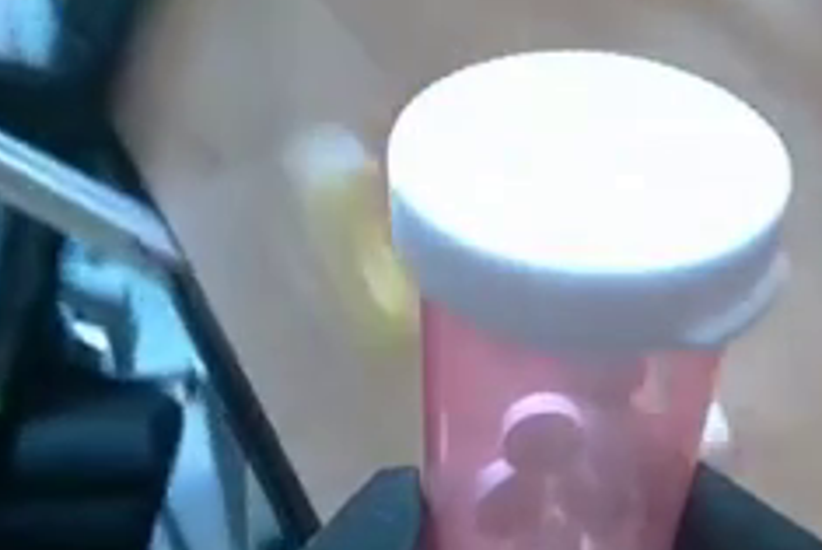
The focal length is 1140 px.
### Give your best guess for how wide the white cap is.
about 2.7 cm

### In this picture, how far from the camera is the white cap?
about 7.7 cm

